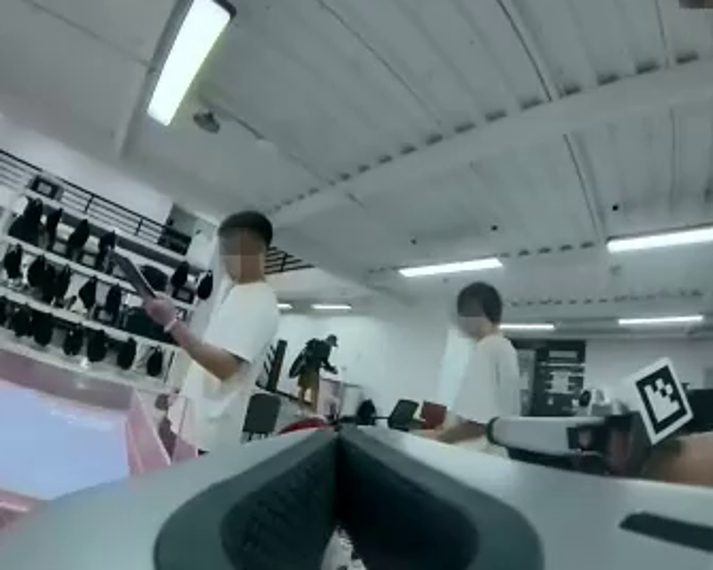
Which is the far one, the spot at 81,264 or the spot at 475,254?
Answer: Between the spot at 81,264 and the spot at 475,254, the more distant from the lens is the spot at 475,254.
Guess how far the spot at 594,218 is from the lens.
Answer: In camera coordinates, the spot at 594,218 has a depth of 2.55 metres.
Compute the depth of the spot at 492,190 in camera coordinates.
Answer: The spot at 492,190 appears at a camera distance of 2.63 metres.
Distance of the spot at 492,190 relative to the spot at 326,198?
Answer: The Euclidean distance from the spot at 326,198 to the spot at 492,190 measures 1.57 metres.
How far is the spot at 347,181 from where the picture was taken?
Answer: Along the camera's viewing axis, the spot at 347,181 is 2.89 metres out.
